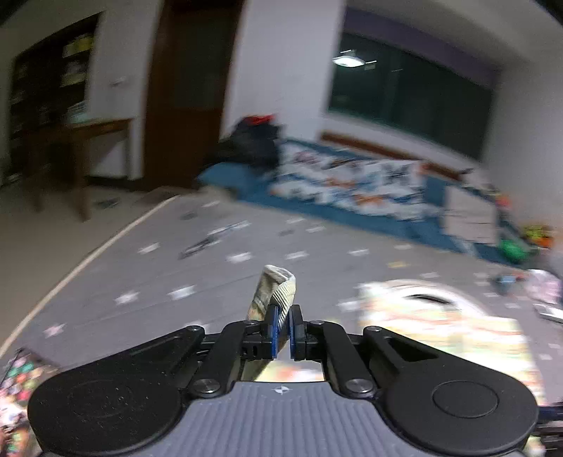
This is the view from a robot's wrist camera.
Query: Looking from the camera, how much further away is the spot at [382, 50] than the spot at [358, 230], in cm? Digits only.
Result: 144
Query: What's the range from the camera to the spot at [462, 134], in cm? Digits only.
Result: 233
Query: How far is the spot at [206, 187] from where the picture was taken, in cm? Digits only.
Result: 136
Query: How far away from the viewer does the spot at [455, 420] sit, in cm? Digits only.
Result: 4
